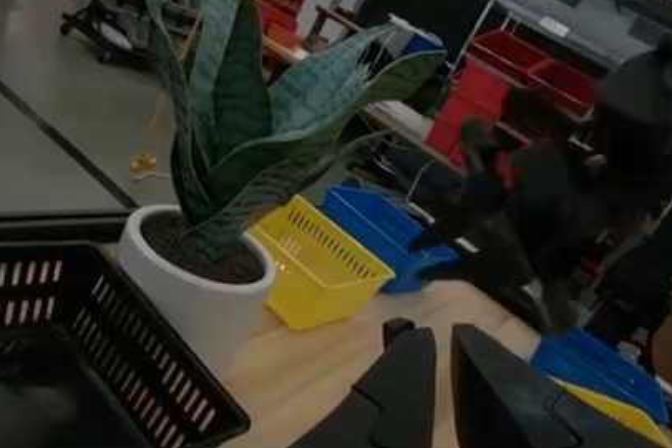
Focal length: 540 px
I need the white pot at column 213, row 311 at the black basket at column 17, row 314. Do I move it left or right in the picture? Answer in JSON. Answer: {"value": "left"}
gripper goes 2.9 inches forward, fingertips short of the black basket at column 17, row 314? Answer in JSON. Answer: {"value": true}
